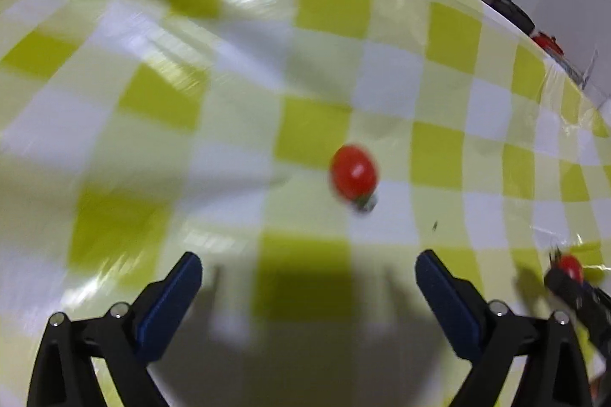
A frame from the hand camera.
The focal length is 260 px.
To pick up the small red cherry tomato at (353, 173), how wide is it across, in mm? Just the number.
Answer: 34
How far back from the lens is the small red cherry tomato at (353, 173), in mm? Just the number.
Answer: 172
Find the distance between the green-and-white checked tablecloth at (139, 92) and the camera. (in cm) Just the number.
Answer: 13.7
